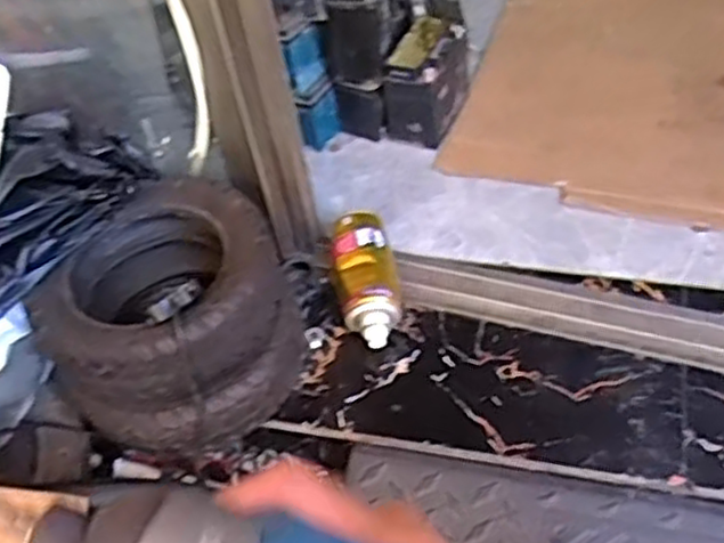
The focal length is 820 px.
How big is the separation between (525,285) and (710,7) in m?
0.640

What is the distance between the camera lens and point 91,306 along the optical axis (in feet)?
3.088

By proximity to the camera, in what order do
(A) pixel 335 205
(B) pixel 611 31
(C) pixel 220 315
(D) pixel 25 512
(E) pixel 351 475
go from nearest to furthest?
(D) pixel 25 512
(C) pixel 220 315
(E) pixel 351 475
(A) pixel 335 205
(B) pixel 611 31

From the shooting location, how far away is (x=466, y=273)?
3.318 ft

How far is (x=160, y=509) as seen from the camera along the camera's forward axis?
0.207 metres

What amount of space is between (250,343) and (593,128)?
2.122 feet

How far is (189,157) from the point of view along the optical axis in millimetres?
945

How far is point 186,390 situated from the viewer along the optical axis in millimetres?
817

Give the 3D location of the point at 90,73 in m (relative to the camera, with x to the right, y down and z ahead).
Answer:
(-0.302, -0.220, 0.928)

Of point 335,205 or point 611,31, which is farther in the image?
point 611,31

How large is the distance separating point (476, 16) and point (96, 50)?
0.687 m

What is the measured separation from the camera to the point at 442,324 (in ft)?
3.176

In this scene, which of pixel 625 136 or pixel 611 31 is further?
pixel 611 31

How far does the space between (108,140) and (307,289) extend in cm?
28.6

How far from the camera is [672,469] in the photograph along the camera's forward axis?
81.0 cm

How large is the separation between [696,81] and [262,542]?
3.960ft

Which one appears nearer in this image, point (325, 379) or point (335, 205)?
point (325, 379)

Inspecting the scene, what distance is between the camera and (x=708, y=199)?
3.522ft

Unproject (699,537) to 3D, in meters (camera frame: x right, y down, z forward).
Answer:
(0.321, 0.254, 0.769)

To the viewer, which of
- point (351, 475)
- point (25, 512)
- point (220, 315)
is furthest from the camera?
point (351, 475)

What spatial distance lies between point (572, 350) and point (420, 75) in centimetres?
42.4

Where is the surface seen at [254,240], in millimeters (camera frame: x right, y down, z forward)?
(-111, -33, 859)

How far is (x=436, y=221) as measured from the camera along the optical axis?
107.5cm
